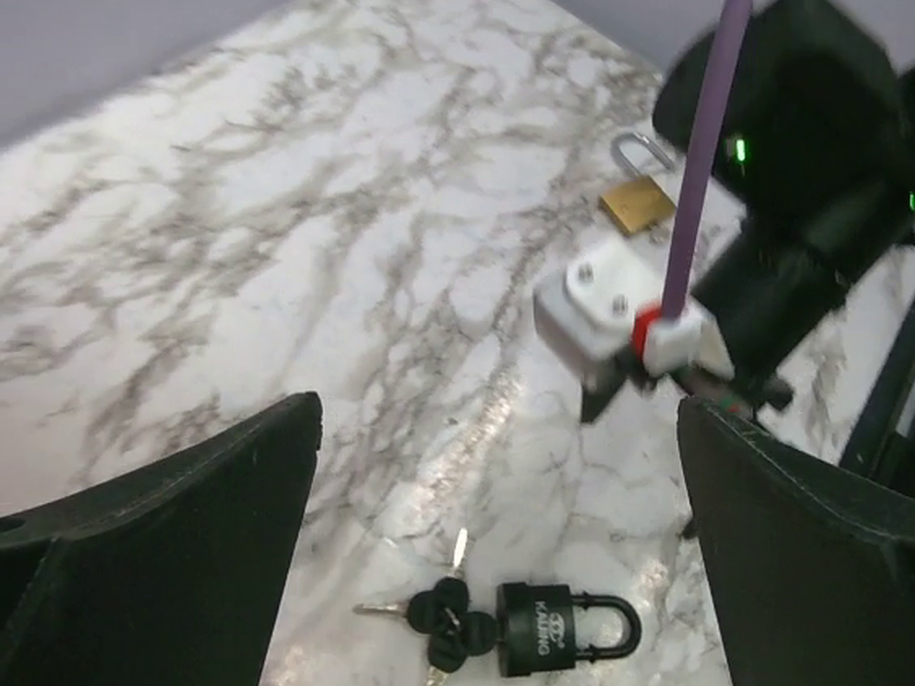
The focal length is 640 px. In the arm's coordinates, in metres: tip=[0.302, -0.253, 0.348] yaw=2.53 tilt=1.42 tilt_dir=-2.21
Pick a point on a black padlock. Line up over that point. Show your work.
Black padlock: pixel (536, 613)
Where the gripper would land: (414, 603)
Offset right in the picture ≈ 0.078 m
Offset up in the picture ≈ -0.006 m
Picture right, in the arm's axes = (cos(yaw), sin(yaw)) = (cos(2.53), sin(2.53)) = (-0.819, 0.574)
Picture up, in the arm's axes = (-sin(yaw), cos(yaw)) = (-0.574, -0.819)
Move = offset right × picture right + offset up × picture up = 0.078 × (-0.819, 0.574) + (-0.006) × (-0.574, -0.819) = (-0.060, 0.050) m
Target = tip + move = (0.302, -0.253) + (-0.060, 0.050) = (0.242, -0.203) m
Length of the move = √((-0.060)² + 0.050²) = 0.078 m
Already lined up (within 0.02 m)? 0.078 ≥ 0.02, so no
